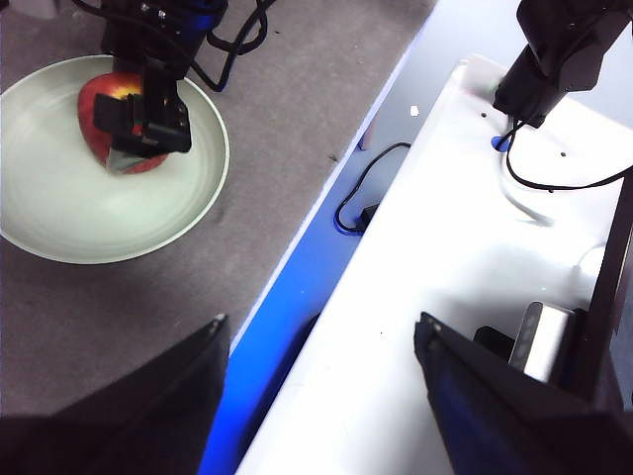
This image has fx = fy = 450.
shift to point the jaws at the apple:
6 inches to the left, then 2 inches up.
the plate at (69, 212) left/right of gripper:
Left.
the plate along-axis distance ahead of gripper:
9 inches.
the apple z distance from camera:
14 inches.
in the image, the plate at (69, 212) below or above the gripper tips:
Above.
